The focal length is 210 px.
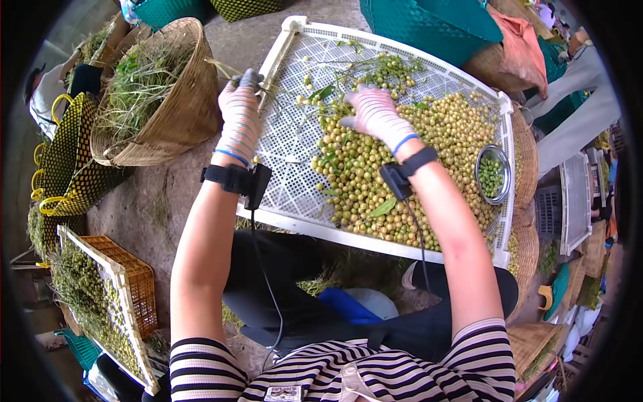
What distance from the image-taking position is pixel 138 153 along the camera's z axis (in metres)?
0.424

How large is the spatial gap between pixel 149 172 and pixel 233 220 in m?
0.906

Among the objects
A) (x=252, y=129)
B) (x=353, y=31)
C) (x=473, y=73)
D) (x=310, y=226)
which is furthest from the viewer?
(x=473, y=73)

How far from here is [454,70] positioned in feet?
1.562

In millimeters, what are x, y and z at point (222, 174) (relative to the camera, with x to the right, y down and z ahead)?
(-119, -28, 238)

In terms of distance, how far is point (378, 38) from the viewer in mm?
484

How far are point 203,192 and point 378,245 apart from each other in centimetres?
34.6

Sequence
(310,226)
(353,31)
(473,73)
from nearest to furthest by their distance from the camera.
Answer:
(310,226) < (353,31) < (473,73)

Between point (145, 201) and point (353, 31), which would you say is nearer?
point (353, 31)

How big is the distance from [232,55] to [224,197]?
1.021m

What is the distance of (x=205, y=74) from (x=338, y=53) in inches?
16.46

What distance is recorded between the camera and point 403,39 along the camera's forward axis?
0.526 metres

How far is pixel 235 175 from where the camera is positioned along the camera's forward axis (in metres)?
0.246

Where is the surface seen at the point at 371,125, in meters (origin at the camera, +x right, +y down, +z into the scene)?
(0.090, -0.122, 0.327)

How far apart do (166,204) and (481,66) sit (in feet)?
5.573

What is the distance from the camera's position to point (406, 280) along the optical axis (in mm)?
660

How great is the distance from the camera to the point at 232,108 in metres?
0.249

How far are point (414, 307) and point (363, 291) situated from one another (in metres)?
0.391

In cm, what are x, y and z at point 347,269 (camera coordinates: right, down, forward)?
(10.1, 24.8, 67.9)

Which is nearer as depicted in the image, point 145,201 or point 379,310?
point 379,310

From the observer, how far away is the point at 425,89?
496 mm

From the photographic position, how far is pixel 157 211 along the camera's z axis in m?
0.747

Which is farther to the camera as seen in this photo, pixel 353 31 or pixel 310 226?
pixel 353 31
